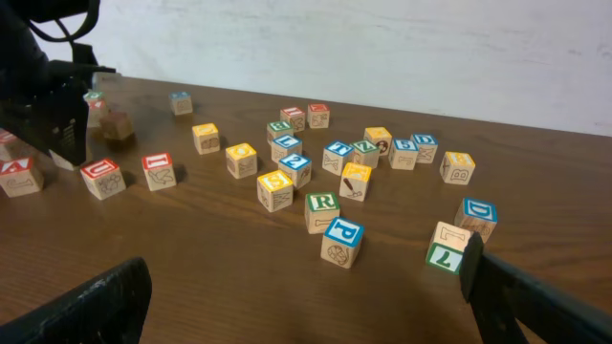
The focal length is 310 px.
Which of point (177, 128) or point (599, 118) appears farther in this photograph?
point (599, 118)

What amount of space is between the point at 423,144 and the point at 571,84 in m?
0.315

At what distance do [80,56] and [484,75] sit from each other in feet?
2.022

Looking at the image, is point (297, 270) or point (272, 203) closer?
point (297, 270)

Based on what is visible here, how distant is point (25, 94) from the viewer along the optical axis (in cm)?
30.5

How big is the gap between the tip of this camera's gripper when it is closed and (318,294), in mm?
182

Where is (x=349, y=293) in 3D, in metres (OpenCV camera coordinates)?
(0.040, 0.105, 0.264)

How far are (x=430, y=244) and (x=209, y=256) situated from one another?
0.207 metres

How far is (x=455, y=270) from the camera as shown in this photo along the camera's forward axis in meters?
0.284

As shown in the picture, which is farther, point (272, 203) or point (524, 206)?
point (524, 206)

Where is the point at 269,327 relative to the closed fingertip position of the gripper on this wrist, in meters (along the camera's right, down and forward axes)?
(-0.025, 0.085, 0.142)

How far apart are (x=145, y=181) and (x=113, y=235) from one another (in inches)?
3.51

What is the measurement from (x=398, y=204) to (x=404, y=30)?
31.9 cm

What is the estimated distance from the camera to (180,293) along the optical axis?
0.840 ft

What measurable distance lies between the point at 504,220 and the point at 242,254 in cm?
29.4

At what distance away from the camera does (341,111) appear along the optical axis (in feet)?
1.883

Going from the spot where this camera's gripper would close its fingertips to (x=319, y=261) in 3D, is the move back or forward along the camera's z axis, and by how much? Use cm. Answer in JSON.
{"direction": "forward", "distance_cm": 19.6}

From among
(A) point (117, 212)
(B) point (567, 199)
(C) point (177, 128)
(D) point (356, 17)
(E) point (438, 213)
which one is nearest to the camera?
(A) point (117, 212)

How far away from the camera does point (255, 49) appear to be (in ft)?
1.907

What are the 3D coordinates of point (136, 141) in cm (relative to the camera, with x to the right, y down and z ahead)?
(-24.1, -4.2, 44.8)

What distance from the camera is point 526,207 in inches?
14.66

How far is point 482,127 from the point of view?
1.793ft

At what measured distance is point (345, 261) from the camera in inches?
11.00

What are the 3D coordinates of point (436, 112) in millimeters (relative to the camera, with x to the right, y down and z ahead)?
(251, -110, 581)

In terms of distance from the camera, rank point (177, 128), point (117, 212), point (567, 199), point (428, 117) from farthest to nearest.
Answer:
point (428, 117), point (177, 128), point (567, 199), point (117, 212)

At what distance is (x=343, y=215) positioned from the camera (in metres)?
0.343

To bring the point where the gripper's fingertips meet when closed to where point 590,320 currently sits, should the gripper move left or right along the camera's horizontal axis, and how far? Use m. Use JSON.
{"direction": "right", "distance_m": 0.054}
